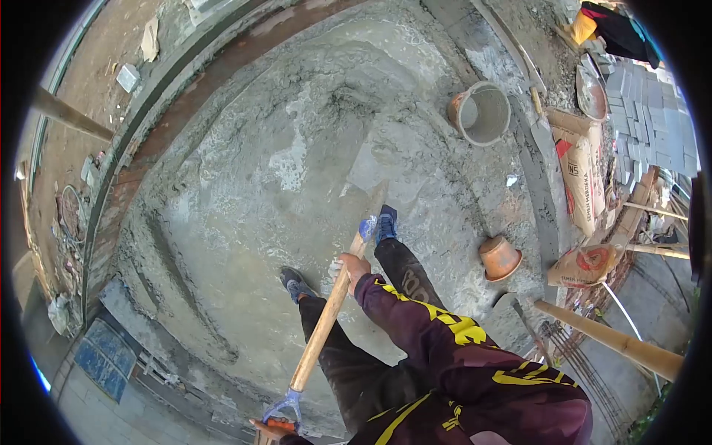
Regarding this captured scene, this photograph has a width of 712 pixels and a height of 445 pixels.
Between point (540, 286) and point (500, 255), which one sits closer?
point (500, 255)

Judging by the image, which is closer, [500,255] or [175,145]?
[175,145]

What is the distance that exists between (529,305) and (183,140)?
2.499 metres

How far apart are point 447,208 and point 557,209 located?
2.072 feet

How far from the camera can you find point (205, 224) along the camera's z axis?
92.6cm

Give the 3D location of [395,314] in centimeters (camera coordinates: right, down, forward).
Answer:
(6.7, 15.7, 39.6)

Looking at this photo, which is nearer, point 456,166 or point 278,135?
point 278,135

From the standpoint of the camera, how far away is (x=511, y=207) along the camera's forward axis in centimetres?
101.7

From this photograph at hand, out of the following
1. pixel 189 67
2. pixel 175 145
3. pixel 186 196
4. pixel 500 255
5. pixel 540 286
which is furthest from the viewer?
pixel 540 286

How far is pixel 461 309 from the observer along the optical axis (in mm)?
1319

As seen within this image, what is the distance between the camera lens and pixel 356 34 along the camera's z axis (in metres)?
0.656

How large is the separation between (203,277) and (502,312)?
6.827 feet

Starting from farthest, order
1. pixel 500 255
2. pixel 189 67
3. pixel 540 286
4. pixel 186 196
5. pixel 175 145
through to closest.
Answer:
pixel 540 286
pixel 500 255
pixel 186 196
pixel 175 145
pixel 189 67

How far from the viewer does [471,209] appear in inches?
41.15

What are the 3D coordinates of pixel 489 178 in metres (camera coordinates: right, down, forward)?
(0.624, -0.238, 0.946)

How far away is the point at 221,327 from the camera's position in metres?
1.160

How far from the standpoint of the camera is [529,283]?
129.7 cm

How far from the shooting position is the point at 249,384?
4.432 ft

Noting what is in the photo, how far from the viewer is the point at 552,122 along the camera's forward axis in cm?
72.9

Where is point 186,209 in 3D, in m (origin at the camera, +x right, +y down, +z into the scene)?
(-0.845, -0.092, 0.881)

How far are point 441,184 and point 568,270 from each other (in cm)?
94.9

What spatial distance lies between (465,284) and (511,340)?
3.911 feet

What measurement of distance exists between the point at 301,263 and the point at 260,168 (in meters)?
0.483
